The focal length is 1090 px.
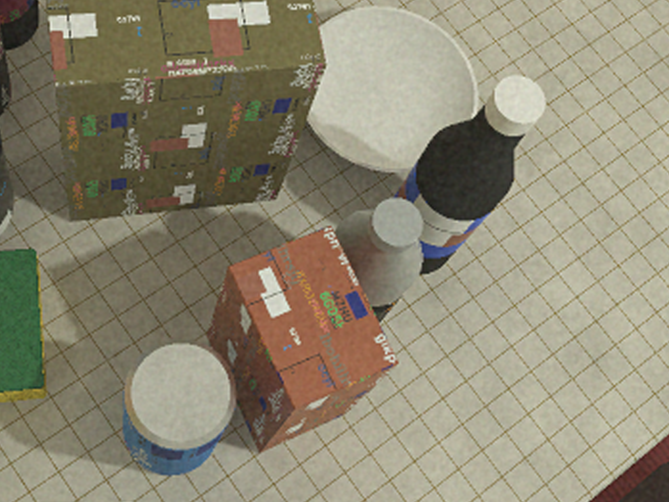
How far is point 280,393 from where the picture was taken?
623 millimetres

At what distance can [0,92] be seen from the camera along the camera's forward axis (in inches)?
30.18

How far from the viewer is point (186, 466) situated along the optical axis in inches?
27.63

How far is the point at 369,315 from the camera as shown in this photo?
0.632 m

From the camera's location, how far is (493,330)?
81.7 cm

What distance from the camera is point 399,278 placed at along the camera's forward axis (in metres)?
0.664
